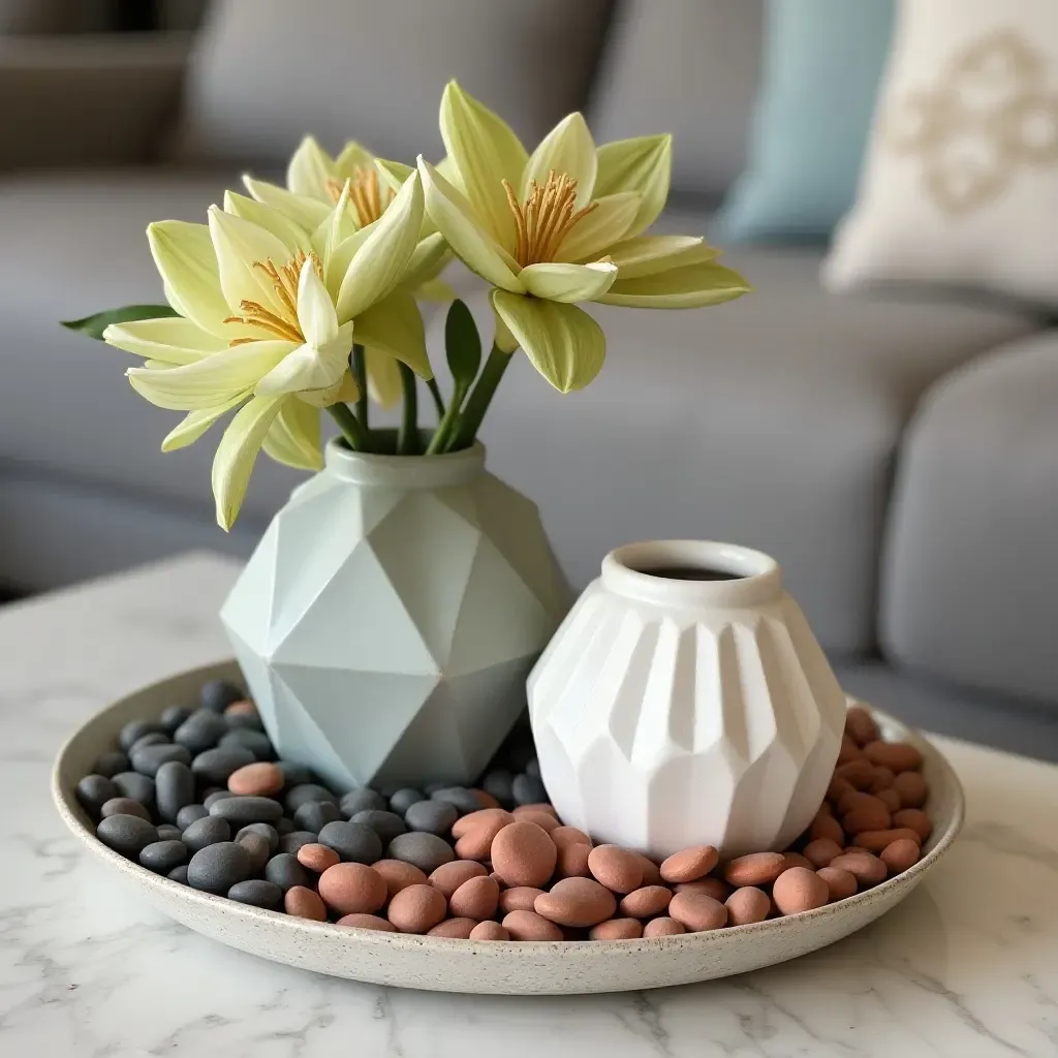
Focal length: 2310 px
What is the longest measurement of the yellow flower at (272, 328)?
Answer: Approximately 5.6 in.
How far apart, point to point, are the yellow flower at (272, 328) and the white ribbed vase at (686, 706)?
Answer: They're about 8.9 in apart.
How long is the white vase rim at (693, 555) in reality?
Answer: 2.9 in or so.
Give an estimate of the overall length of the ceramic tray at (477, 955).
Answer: Estimated 12.4 in.
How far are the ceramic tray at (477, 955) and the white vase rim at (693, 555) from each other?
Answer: Roughly 8.5 in.
